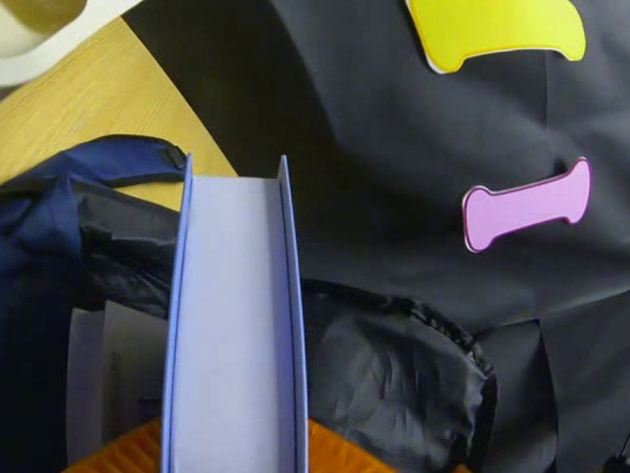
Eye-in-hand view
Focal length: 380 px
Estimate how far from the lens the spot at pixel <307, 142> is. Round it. 21 in from the camera.
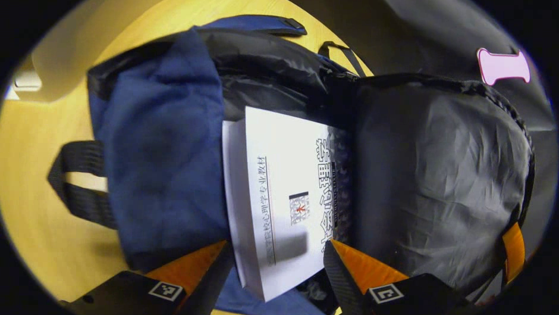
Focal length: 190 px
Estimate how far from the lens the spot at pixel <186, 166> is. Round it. 5 in from the camera.
